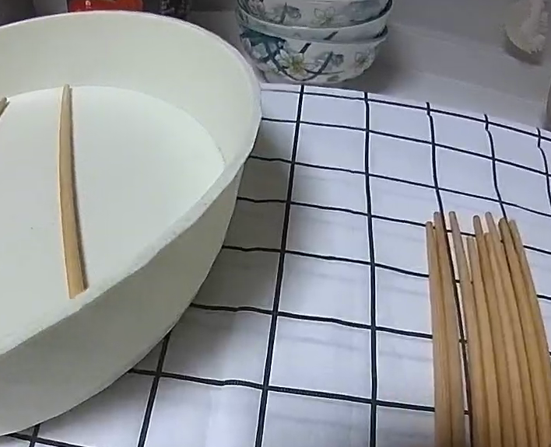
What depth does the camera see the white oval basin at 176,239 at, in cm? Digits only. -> 14.1
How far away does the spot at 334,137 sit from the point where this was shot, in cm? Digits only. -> 31.8
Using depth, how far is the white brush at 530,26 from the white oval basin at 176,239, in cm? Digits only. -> 42.1
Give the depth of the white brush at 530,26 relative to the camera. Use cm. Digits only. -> 38.8
